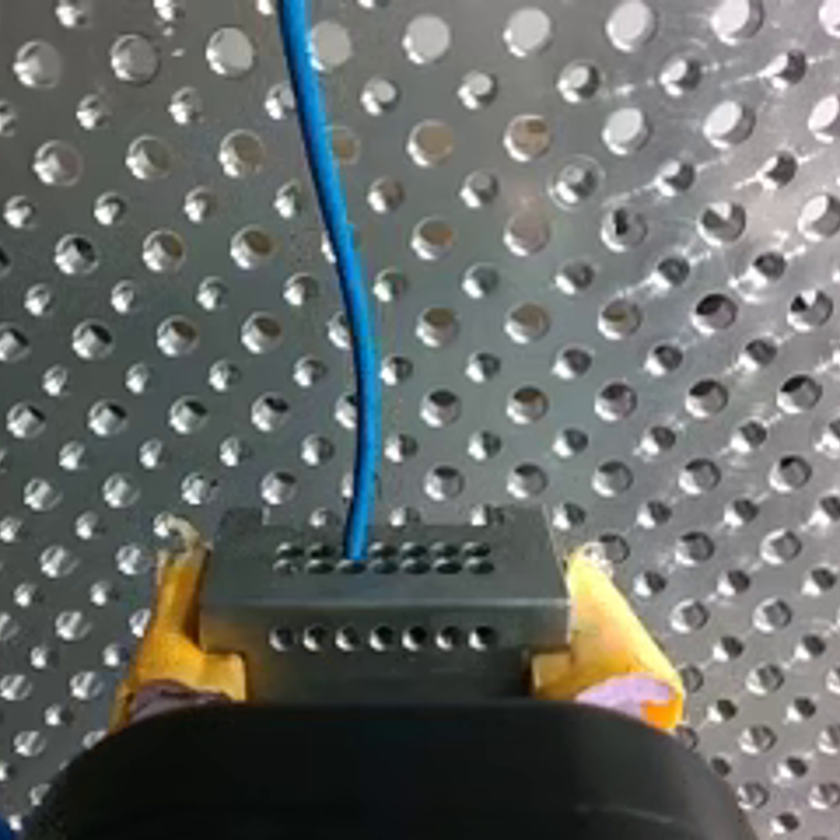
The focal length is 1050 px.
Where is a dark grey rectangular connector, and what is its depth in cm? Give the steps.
Location: (418, 621)
Opposite edges: (200, 607), (568, 602)
Size in the image = sqrt((568 - 200)^2 + (607 - 602)^2) = 368 px
Real size: about 4.2 cm
Depth = focal length * real size / size in the image = 1050 * 4.2 / 368 = 12.0 cm
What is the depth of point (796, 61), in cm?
20.9
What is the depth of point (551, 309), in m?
0.234
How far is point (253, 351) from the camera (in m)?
0.244
